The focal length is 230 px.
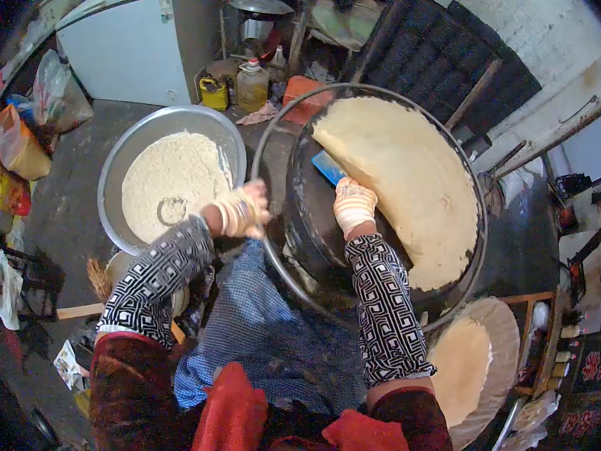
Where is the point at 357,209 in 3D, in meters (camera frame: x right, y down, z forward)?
(0.106, -0.029, 0.423)

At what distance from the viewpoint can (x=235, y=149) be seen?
2.241 ft

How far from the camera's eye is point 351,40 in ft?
2.894

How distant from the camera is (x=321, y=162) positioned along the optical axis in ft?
1.607

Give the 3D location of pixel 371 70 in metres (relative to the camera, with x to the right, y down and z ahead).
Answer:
(0.363, -0.805, 0.958)

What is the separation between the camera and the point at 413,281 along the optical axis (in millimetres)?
455

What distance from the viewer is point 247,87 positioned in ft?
3.390

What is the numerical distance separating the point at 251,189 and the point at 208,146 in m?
0.453

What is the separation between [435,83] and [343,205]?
102.7 centimetres

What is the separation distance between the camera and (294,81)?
1.097 metres

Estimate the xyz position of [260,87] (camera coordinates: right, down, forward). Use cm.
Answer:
(-22.3, -73.8, 106.5)

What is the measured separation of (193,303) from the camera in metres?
0.745

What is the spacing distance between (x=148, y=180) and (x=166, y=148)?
0.137 meters

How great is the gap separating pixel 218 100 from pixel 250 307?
3.539 ft

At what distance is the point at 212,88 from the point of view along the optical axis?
0.989 meters

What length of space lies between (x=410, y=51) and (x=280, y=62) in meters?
0.681

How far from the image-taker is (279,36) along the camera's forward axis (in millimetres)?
933

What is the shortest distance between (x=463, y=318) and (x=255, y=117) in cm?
135.7
